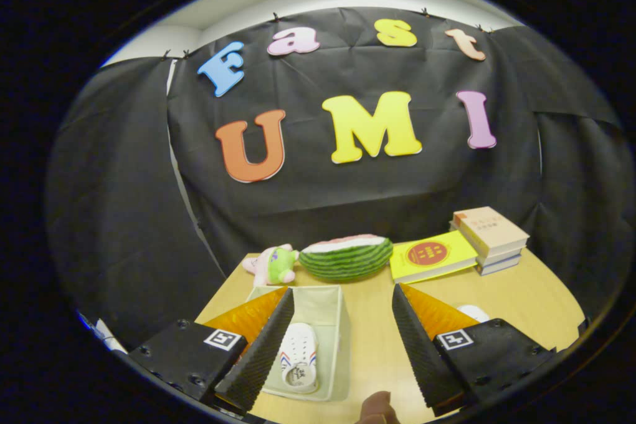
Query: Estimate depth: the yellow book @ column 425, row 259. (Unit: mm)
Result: Approximately 571 millimetres.
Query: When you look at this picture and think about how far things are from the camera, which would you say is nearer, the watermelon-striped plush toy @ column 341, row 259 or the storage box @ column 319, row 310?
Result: The storage box.
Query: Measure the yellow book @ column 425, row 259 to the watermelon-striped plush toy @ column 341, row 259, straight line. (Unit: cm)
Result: Approximately 26.1 centimetres.
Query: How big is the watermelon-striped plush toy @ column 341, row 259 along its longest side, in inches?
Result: Approximately 10.9 inches.
